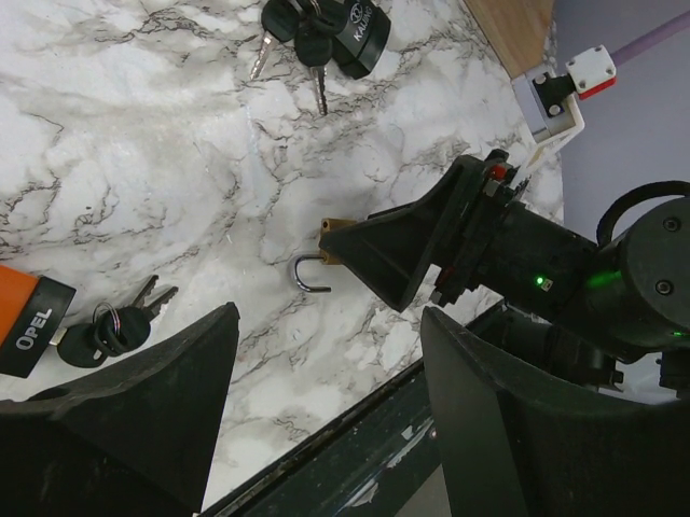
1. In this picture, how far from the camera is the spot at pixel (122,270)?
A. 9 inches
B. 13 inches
A.
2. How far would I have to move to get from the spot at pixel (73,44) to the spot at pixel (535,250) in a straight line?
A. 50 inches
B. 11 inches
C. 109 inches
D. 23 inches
B.
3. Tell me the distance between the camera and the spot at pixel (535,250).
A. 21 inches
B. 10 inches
B.
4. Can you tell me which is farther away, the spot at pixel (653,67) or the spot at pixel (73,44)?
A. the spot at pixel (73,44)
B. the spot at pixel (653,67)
B.
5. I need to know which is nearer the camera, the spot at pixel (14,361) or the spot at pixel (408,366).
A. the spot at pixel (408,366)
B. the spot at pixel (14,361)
B.
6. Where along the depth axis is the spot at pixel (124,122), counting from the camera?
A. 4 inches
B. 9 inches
B.
